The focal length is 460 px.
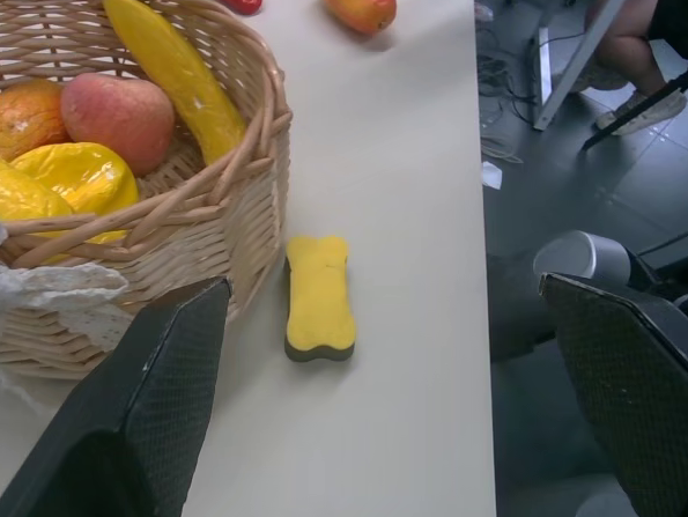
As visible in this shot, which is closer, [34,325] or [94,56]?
[34,325]

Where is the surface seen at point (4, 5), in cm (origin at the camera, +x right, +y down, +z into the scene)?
(-19.1, -14.2, 24.9)

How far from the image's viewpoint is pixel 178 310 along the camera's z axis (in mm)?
75

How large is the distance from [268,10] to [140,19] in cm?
22.3

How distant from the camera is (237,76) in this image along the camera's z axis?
273 mm

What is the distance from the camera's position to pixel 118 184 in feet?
0.773

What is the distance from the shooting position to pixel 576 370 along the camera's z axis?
3.53 inches

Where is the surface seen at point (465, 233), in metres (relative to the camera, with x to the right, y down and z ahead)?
(0.084, -0.018, 0.318)

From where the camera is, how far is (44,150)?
0.232 m

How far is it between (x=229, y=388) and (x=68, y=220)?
131mm

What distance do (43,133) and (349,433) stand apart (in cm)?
23.8

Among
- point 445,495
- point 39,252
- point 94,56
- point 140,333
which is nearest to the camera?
point 140,333

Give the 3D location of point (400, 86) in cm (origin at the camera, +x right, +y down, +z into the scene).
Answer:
(5.0, -15.4, 40.7)

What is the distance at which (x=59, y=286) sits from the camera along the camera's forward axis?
138 millimetres

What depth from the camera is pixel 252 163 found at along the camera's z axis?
17.9cm

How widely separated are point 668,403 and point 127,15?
30.8 cm

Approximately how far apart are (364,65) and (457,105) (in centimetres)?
9.3

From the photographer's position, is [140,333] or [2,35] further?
[2,35]

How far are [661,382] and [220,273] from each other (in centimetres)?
16.6

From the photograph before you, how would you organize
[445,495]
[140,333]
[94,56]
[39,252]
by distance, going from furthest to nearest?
[94,56] → [445,495] → [39,252] → [140,333]

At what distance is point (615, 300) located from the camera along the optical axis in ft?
0.259

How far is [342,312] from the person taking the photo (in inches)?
9.74

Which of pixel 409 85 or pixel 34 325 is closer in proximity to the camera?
pixel 34 325
